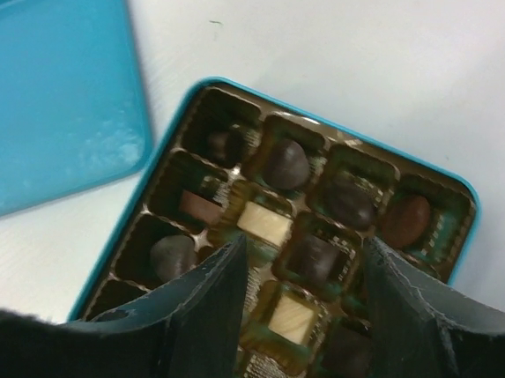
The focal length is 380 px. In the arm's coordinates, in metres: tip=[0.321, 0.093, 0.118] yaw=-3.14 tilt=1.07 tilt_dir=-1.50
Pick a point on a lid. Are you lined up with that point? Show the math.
Lid: pixel (44, 133)
Where the gripper would land if lowered straight down: (320, 251)
Gap right in the picture ≈ -0.224 m
Gap up in the picture ≈ 0.095 m
Picture right, in the arm's axes = (cos(yaw), sin(yaw)) = (cos(-3.14), sin(-3.14)) = (-1.000, -0.002)
Picture up, in the arm's axes = (-sin(yaw), cos(yaw)) = (0.002, -1.000)
Move = gap right × picture right + gap up × picture up = -0.224 × (-1.000, -0.002) + 0.095 × (0.002, -1.000) = (0.224, -0.095) m
New position = tip + move = (0.321, 0.093) + (0.224, -0.095) = (0.545, -0.002) m
Length of the move = √(0.224² + (-0.095)²) = 0.243 m
Lined up (within 0.02 m)? 0.243 ≥ 0.02, so no
